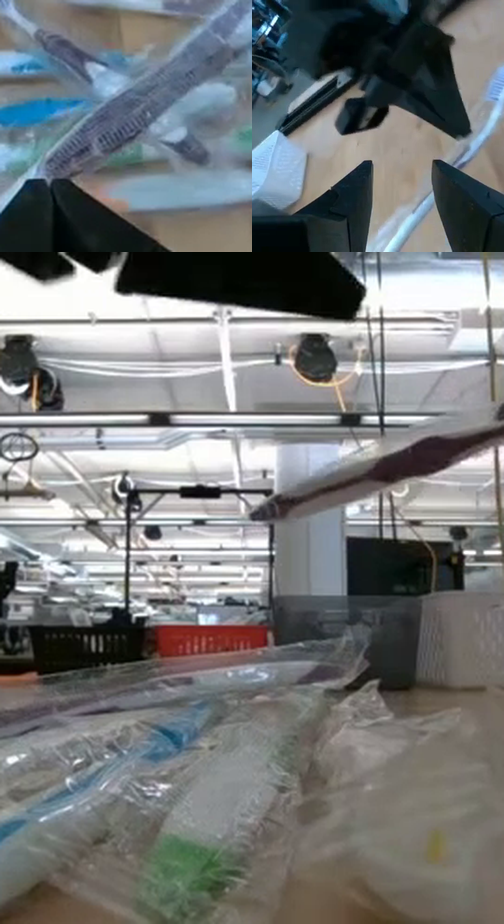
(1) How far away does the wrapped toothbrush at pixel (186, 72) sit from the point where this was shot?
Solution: From the viewpoint of this photo, the wrapped toothbrush at pixel (186, 72) is 12.3 centimeters away.
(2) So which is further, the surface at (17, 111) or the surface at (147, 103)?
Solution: Of the surface at (17, 111) and the surface at (147, 103), the camera is farther from the surface at (17, 111).
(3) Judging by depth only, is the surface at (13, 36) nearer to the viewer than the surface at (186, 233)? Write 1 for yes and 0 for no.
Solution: 0
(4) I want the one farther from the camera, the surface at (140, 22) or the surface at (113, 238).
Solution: Of the surface at (140, 22) and the surface at (113, 238), the more remote from the camera is the surface at (140, 22).
